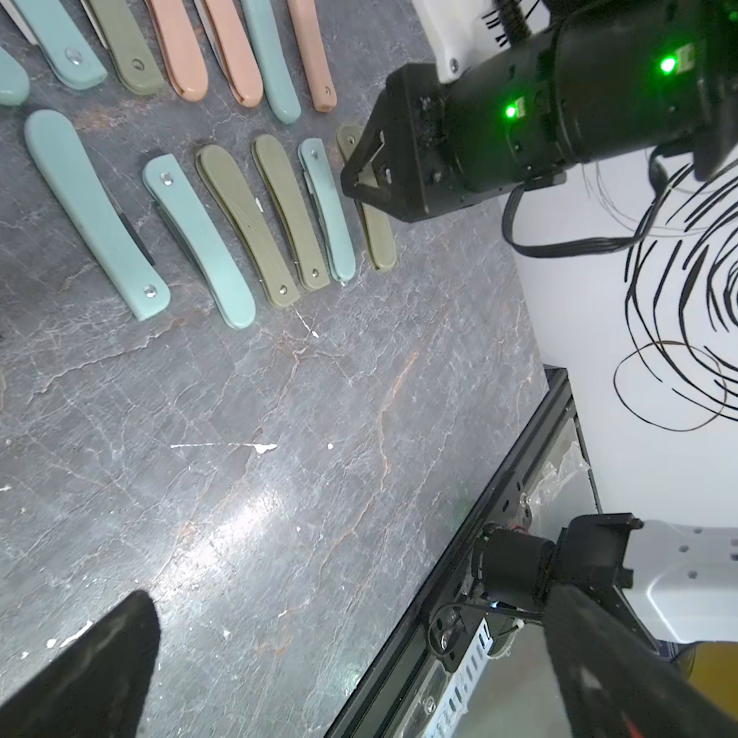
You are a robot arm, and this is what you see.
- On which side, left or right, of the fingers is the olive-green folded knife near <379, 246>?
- Right.
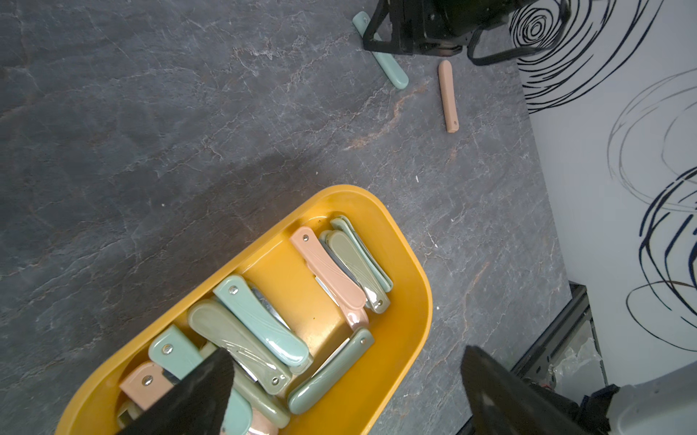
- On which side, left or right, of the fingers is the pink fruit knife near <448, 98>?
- Right.
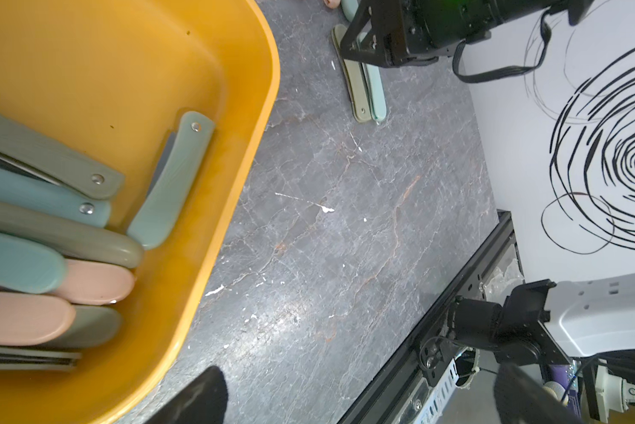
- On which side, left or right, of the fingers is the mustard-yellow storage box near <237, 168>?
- Left.
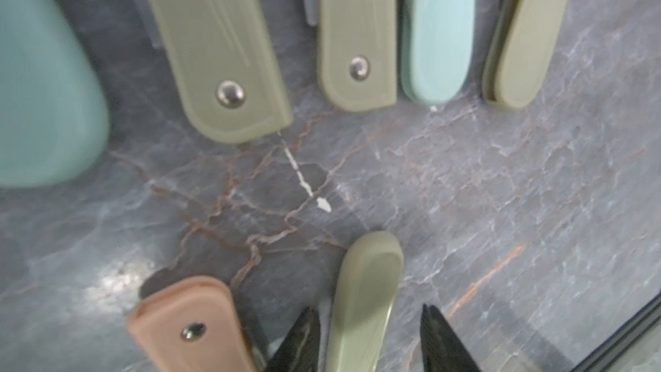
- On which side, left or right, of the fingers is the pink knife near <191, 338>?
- Left.
